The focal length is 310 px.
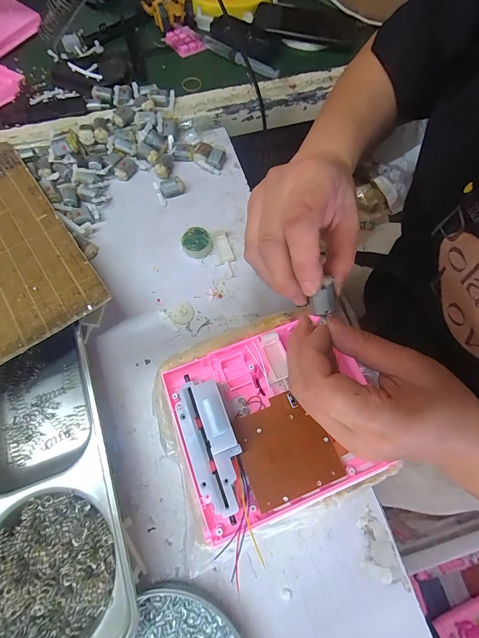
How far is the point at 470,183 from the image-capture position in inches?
8.00

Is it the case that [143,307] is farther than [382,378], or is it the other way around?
[143,307]

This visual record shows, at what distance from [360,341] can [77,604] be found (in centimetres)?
25.7

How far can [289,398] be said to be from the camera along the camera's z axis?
26.0 centimetres

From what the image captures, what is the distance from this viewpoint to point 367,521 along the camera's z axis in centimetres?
27.5

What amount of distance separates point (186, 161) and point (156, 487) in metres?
0.375

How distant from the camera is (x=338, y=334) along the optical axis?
19.9 cm

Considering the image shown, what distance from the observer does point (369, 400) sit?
17.1 cm

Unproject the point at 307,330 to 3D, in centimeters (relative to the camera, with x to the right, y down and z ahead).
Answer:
(4.5, 0.7, 20.8)

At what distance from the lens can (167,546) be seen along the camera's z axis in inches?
10.30

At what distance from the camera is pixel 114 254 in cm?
34.5

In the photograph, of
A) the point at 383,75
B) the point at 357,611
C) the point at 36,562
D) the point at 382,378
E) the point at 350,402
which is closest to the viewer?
the point at 350,402

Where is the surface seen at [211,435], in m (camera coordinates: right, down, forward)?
(-0.021, 0.083, 0.227)

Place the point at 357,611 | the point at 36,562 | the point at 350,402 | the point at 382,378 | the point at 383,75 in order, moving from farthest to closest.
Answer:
the point at 383,75 > the point at 357,611 > the point at 36,562 > the point at 382,378 > the point at 350,402

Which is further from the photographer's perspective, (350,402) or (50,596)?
(50,596)

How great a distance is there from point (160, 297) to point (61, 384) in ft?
0.416

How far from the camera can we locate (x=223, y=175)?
39.1 cm

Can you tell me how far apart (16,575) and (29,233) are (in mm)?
290

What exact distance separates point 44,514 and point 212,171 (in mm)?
389

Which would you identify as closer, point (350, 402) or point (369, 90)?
point (350, 402)

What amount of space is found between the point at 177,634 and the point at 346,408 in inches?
8.47

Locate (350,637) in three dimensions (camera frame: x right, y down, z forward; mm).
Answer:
(83, 239, 251)

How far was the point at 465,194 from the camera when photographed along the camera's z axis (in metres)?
0.204
